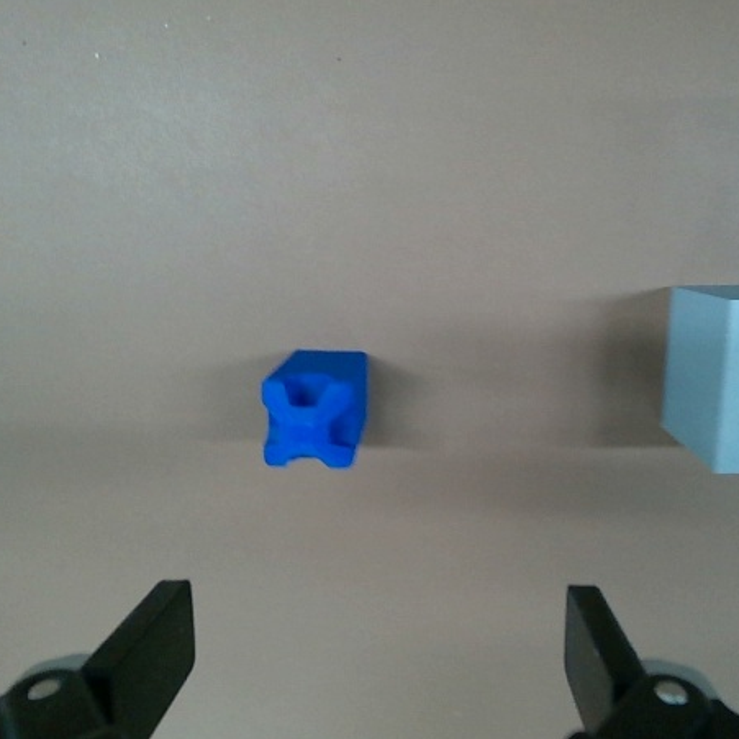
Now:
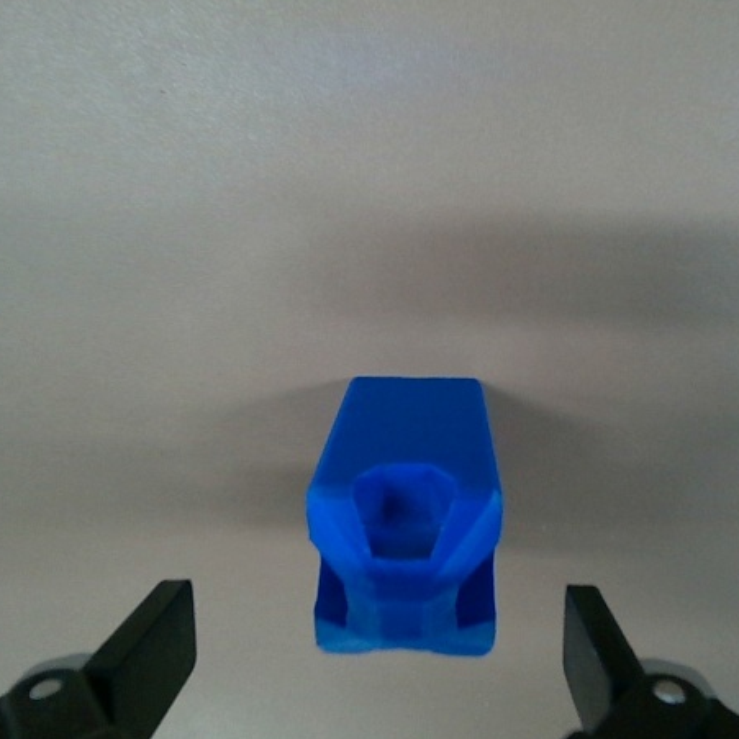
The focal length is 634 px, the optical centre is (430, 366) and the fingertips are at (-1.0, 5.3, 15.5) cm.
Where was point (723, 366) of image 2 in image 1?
[502, 341]
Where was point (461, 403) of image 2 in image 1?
[353, 362]
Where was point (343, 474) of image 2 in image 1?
[279, 375]
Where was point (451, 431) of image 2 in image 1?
[340, 368]
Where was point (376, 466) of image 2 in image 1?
[297, 374]
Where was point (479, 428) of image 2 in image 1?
[361, 371]
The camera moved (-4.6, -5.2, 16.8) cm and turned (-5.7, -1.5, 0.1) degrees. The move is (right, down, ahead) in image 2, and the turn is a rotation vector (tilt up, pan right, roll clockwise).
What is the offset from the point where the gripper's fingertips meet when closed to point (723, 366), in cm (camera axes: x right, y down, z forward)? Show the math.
Match in image 1: (502, 341)
Lens distortion: small
Corrected for the turn = (502, 341) rotated by (5.7, 1.5, -0.1) degrees = (520, 277)
Shift in x = 520 - 723 = -203 px
Pixels from centre = 520 - 430 = 90 px
Depth = (focal length · move right - pixels from centre · move ahead) / shift = (634 · (-4.6) - 90 · 16.8) / (-203) = (-2916.4 - 1512) / (-203) = -4428.4 / (-203) = 21.8 cm
Right of the camera = (x - centre x) · depth / focal length = (723 - 430) · 21.8 / 634 = 10.1 cm
Down from the camera = (y - centre y) · depth / focal length = (366 - 366) · 21.8 / 634 = 0.0 cm
From the fingertips = (right, down, depth) - fingertips = (10.1, 0.0, 21.8) - (-1.0, 5.3, 15.5) = (11.1, -5.3, 6.3) cm
If I closed now, would that point be between the fingertips? no
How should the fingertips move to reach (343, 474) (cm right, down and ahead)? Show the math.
Match in image 1: (279, 375)
Lens distortion: small
Corrected for the turn = (279, 375) rotated by (5.7, 1.5, -0.1) degrees = (296, 312)
Shift in y = 312 - 474 = -162 px
Pixels from centre = 312 - 366 = -54 px
Depth = (focal length · move down - pixels from centre · move ahead) / shift = (634 · (-5.2) - (-54) · 16.8) / (-162) = (-3296.8 - (-907.2)) / (-162) = -2389.6 / (-162) = 14.8 cm
Right of the camera = (x - centre x) · depth / focal length = (343 - 430) · 14.8 / 634 = -2.0 cm
Down from the camera = (y - centre y) · depth / focal length = (474 - 366) · 14.8 / 634 = 2.5 cm
From the fingertips = (right, down, depth) - fingertips = (-2.0, 2.5, 14.8) - (-1.0, 5.3, 15.5) = (-1.0, -2.8, -0.7) cm
If I closed now, would that point be between the fingertips? no
